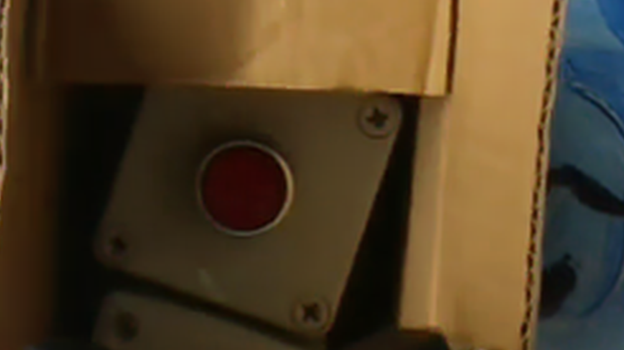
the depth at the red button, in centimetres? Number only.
32.6
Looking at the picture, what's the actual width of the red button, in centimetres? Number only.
2.6
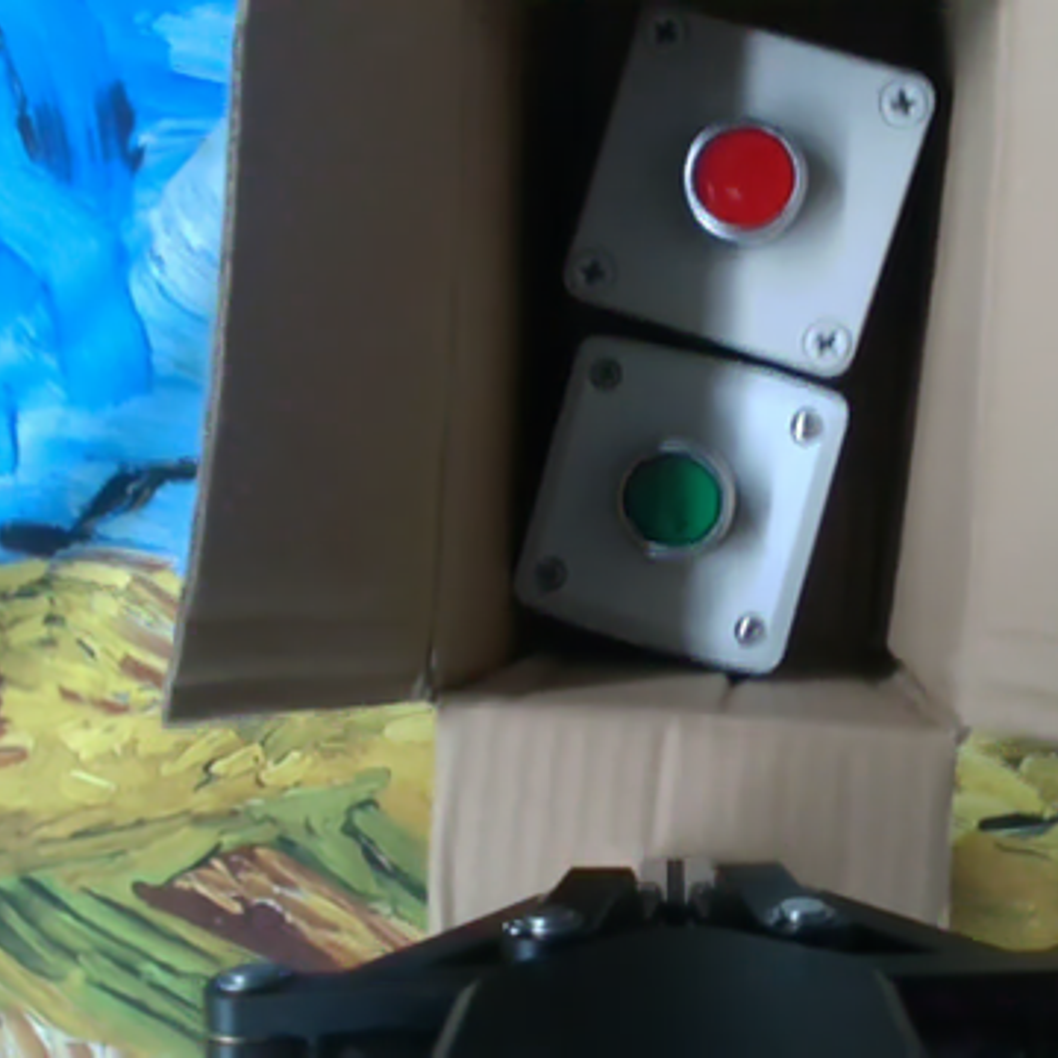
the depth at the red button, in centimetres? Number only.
30.3
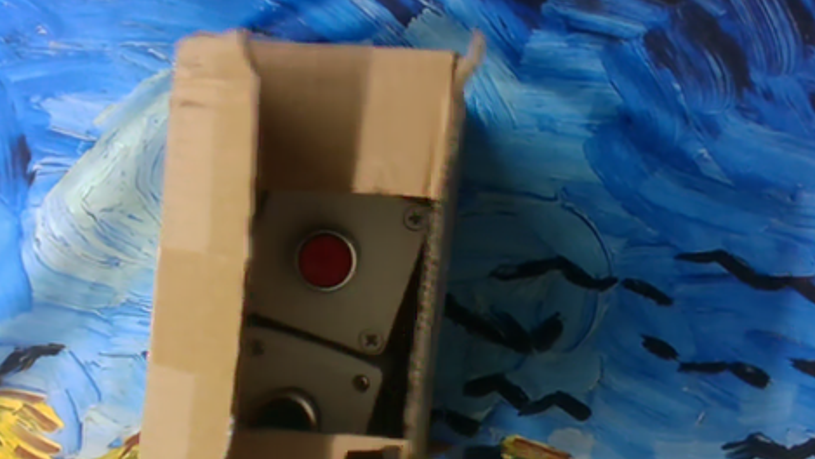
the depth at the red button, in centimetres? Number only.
34.3
